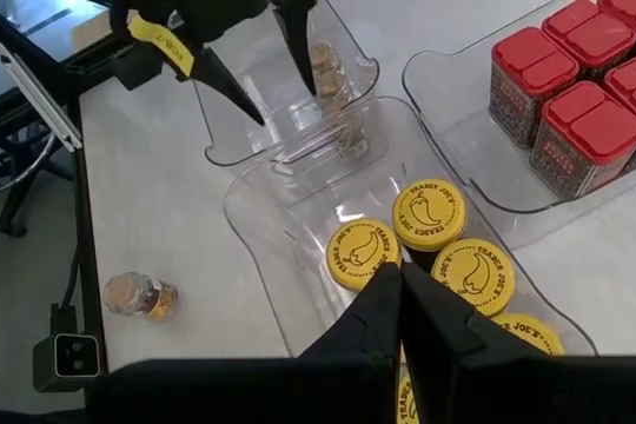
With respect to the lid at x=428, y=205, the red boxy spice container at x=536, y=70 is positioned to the right in the frame.
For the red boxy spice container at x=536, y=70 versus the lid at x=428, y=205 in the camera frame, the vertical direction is up.
